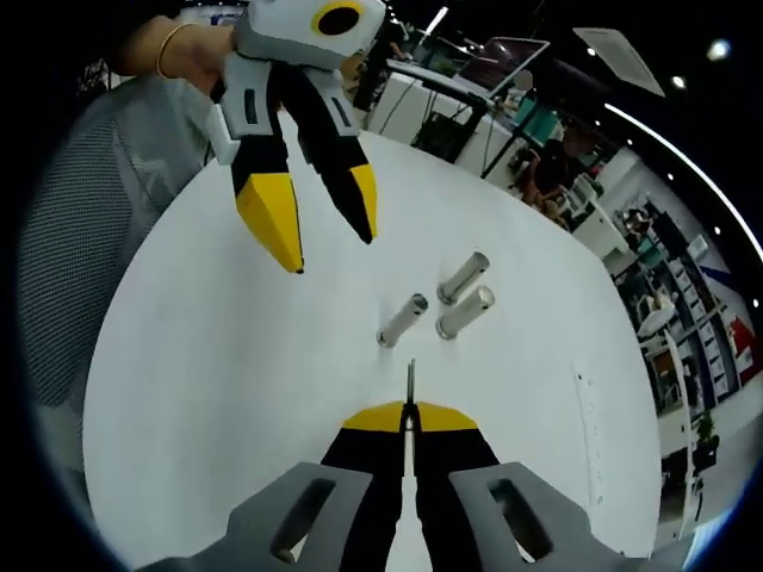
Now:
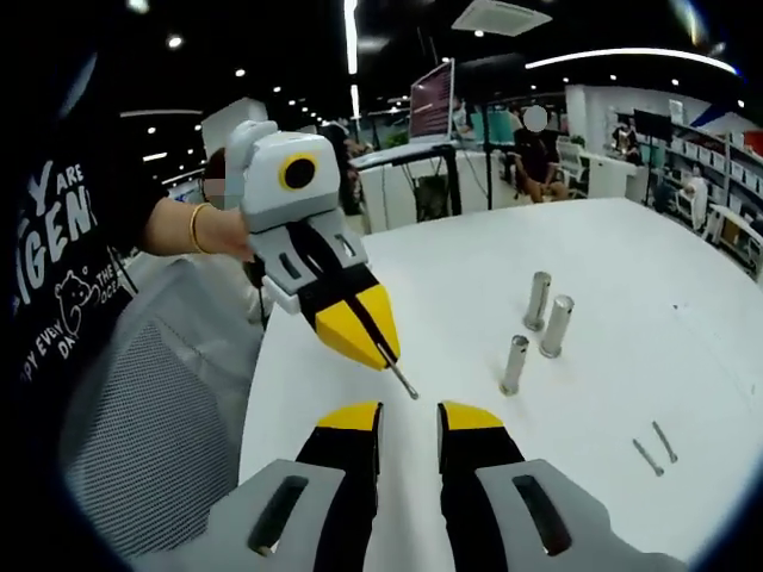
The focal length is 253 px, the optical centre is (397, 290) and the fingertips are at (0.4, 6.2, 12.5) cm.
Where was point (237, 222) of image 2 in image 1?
[224, 40]
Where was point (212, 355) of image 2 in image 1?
[146, 173]
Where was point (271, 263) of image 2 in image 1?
[232, 94]
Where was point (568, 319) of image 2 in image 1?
[479, 313]
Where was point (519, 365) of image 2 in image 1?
[406, 323]
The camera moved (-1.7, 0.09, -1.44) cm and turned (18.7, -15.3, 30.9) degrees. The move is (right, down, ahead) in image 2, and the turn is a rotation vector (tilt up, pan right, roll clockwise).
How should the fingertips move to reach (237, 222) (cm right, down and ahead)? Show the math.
In image 1: (224, 40)
Lens distortion: too large to triangulate
Depth ≈ 19.5 cm
Right of the camera ≈ -14.8 cm
Down from the camera ≈ -6.4 cm
From the fingertips = (right, down, depth) - fingertips = (-14.8, -6.4, 19.5) - (0.4, 6.2, 12.5) = (-15.2, -12.6, 7.0) cm
If I closed now, would that point be between the fingertips? no
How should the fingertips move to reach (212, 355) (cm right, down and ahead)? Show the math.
In image 1: (146, 173)
Lens distortion: too large to triangulate
Depth ≈ 24.8 cm
Right of the camera ≈ -23.2 cm
Down from the camera ≈ 8.2 cm
From the fingertips = (right, down, depth) - fingertips = (-23.2, 8.2, 24.8) - (0.4, 6.2, 12.5) = (-23.6, 2.0, 12.3) cm
If I closed now, would that point be between the fingertips? no
